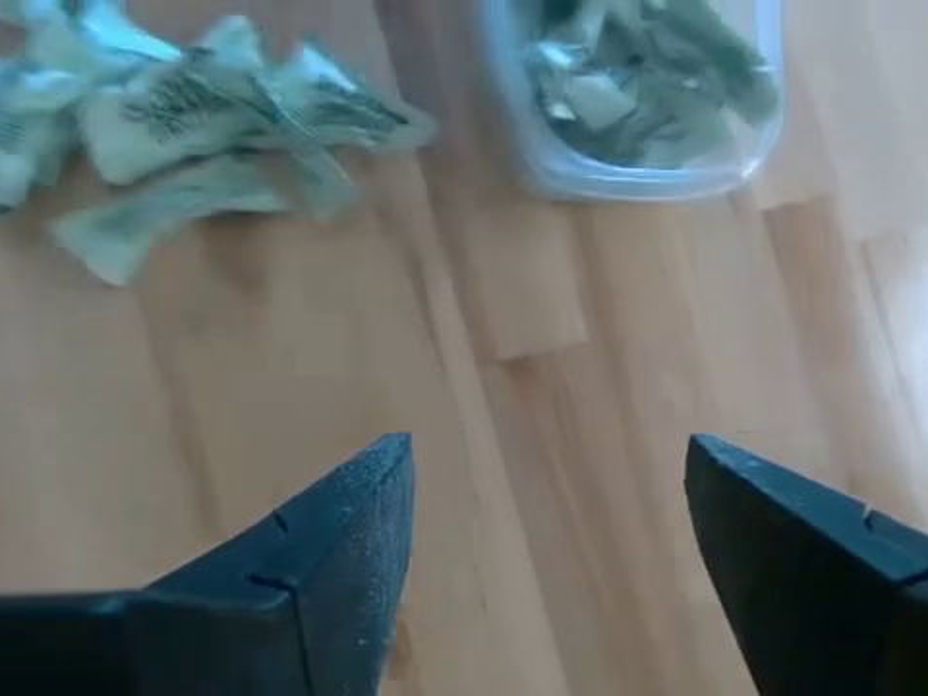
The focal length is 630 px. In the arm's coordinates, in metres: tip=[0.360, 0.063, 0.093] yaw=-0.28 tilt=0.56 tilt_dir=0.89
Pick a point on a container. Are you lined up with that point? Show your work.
Container: at (563, 174)
Spot straight below the gripper: (456, 450)
Error right in the image ≈ 0.024 m
Error up in the image ≈ 0.082 m
Image right, in the arm's axes = (cos(yaw), sin(yaw)) = (cos(-0.28), sin(-0.28)) = (0.961, -0.276)
Image up, in the arm's axes = (-sin(yaw), cos(yaw)) = (0.276, 0.961)
Move = error right × image right + error up × image up = 0.024 × (0.961, -0.276) + 0.082 × (0.276, 0.961) = (0.046, 0.072) m
New position = tip + move = (0.360, 0.063) + (0.046, 0.072) = (0.406, 0.135) m
Length of the move = √(0.046² + 0.072²) = 0.085 m
Lined up (within 0.02 m)? 0.085 ≥ 0.02, so no
